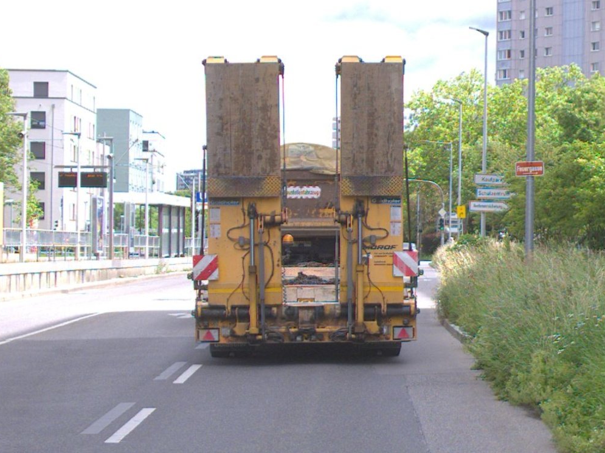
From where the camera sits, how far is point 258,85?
75.7 ft

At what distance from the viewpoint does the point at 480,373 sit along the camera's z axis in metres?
22.4

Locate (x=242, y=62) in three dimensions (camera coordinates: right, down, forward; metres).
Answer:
(-0.66, -1.81, 23.15)

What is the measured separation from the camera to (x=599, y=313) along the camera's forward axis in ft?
53.7

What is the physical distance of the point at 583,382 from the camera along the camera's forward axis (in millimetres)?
15352

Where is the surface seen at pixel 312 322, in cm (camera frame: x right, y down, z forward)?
(12, 107, 2351)

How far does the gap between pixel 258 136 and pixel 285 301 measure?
185 cm

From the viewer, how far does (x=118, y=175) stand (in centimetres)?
7297

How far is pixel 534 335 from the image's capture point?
1892 cm

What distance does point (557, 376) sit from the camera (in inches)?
645

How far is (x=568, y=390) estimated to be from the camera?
16.1 metres

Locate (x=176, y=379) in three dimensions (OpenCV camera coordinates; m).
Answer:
(-1.31, 1.59, 21.77)

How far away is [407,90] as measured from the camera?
75.9ft

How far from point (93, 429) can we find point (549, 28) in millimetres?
20163

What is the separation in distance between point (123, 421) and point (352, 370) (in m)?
6.59
